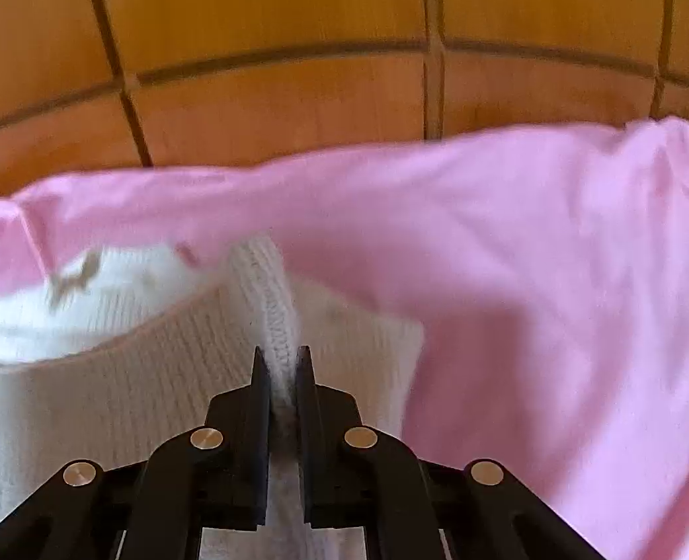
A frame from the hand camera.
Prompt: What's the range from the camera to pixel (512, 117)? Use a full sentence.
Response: Seen from the camera, pixel (512, 117) lies at a depth of 47.4 centimeters.

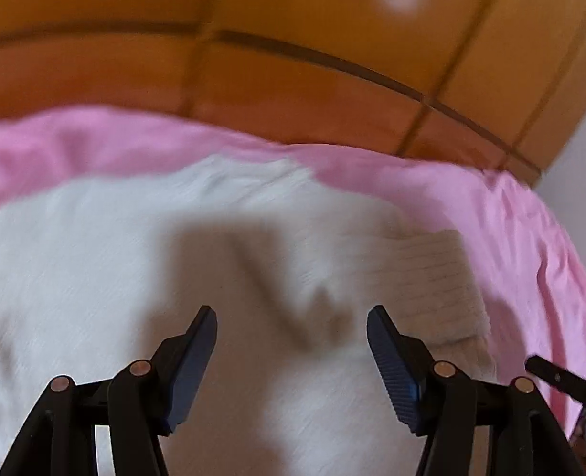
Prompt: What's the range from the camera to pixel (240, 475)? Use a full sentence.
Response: Seen from the camera, pixel (240, 475) lies at a depth of 12.6 centimeters.

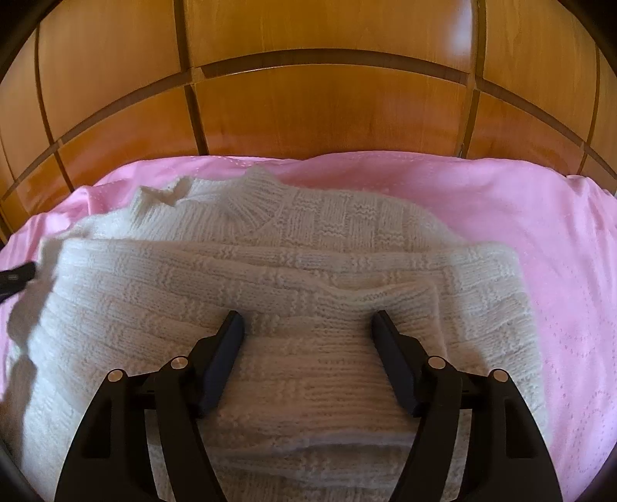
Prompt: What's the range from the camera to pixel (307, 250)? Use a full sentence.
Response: Seen from the camera, pixel (307, 250) lies at a depth of 13.3 centimeters.

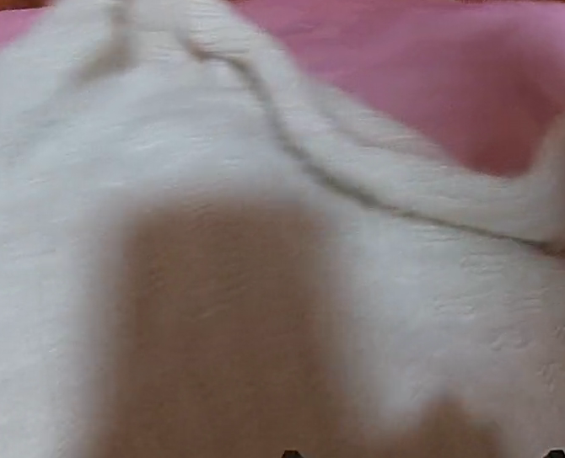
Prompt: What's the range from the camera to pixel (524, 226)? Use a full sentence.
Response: Seen from the camera, pixel (524, 226) lies at a depth of 23.7 centimeters.

